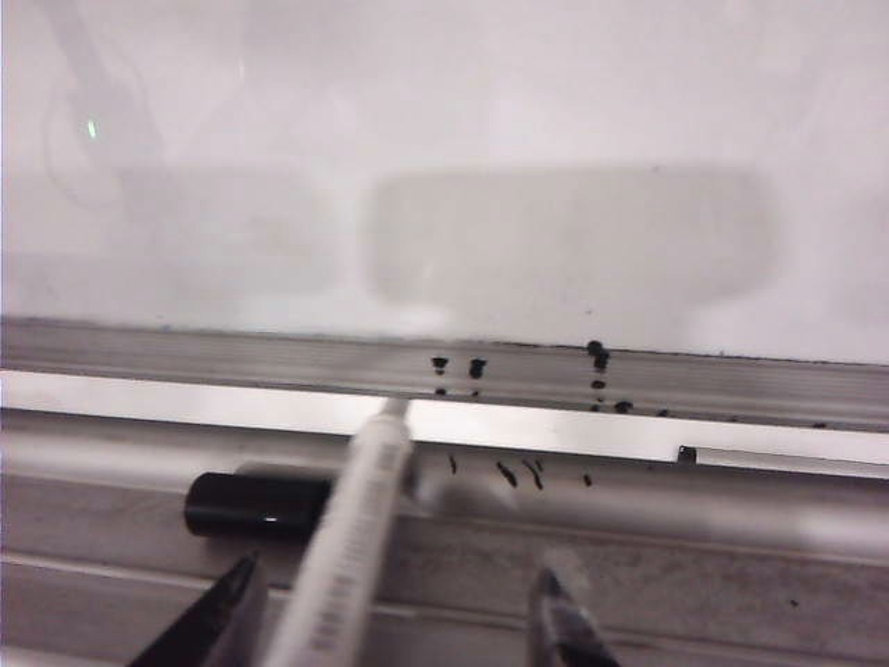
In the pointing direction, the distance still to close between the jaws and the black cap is 2 inches.
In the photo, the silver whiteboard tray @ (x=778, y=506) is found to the right of the gripper.
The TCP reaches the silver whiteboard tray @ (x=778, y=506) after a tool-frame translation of 3 inches to the right, 1 inch down and 2 inches forward.
